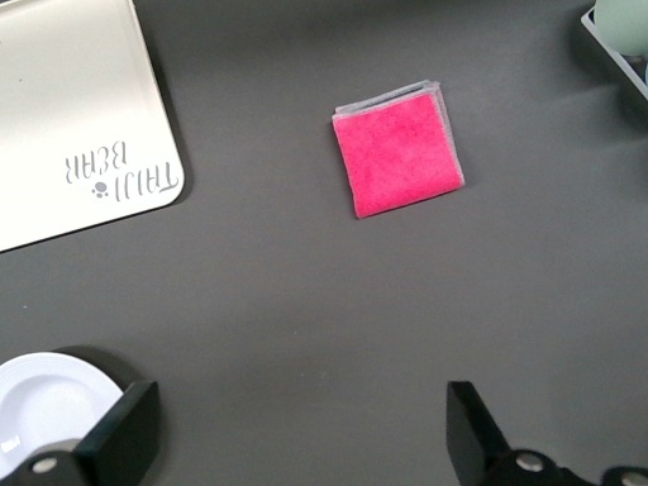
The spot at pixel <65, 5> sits 54 cm from the camera.
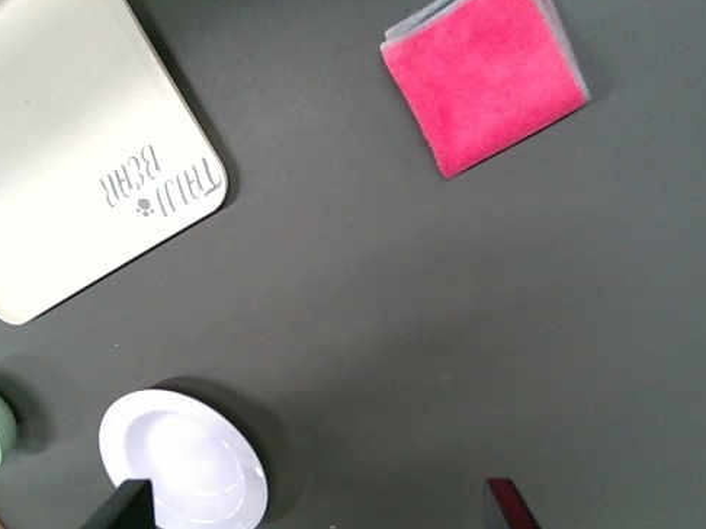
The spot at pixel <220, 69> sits 50 cm from the camera.
